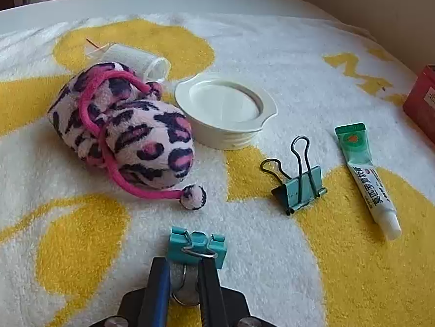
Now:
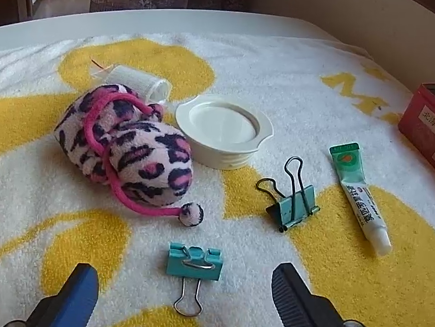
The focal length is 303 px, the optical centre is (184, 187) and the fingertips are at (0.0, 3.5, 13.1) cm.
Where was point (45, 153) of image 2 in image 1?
[39, 136]
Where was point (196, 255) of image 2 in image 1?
[198, 241]
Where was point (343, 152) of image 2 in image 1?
[349, 132]
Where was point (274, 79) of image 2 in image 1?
[276, 58]
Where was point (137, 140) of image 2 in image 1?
[134, 119]
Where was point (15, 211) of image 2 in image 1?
[8, 199]
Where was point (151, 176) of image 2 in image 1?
[150, 157]
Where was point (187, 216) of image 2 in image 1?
[189, 199]
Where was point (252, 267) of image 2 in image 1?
[258, 252]
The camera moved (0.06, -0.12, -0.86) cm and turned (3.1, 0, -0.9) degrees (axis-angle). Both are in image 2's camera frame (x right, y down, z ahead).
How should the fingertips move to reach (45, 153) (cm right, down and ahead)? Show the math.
In image 1: (39, 136)
Lens distortion: too large to triangulate
Estimated depth ≈ 18.3 cm
Right of the camera ≈ -9.1 cm
Down from the camera ≈ -2.2 cm
Offset = (right, down, depth) − fingertips = (-9.1, -2.2, 18.3) − (0.0, 3.5, 13.1) = (-9.1, -5.7, 5.2) cm
Between the fingers? no
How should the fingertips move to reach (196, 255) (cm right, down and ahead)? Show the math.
In image 1: (198, 241)
Lens distortion: small
Without the rotation = (198, 241) rotated by (-3.1, 0, 0.9) degrees = (197, 258)
Disparity in y = 258 − 255 = 3 px, too small to triangulate
Estimated depth ≈ 13.5 cm
Right of the camera = (x − centre x) × depth / focal length = (196 − 184) × 13.5 / 303 = 0.5 cm
Down from the camera = (y − centre y) × depth / focal length = (255 − 187) × 13.5 / 303 = 3.0 cm
Offset = (right, down, depth) − fingertips = (0.5, 3.0, 13.5) − (0.0, 3.5, 13.1) = (0.5, -0.5, 0.4) cm
Between the fingers? maybe
